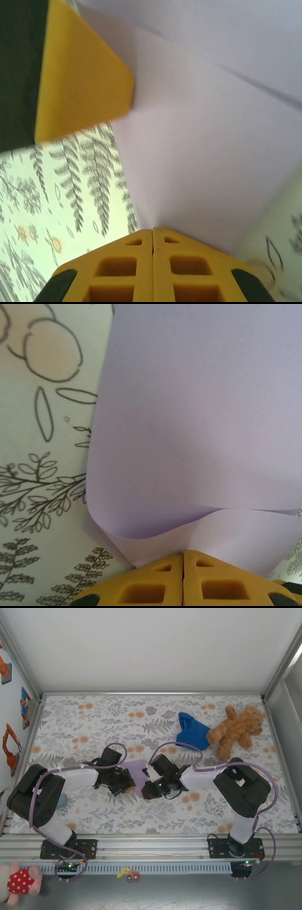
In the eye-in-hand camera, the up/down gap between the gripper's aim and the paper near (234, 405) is 2 inches up.
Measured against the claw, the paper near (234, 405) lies right.
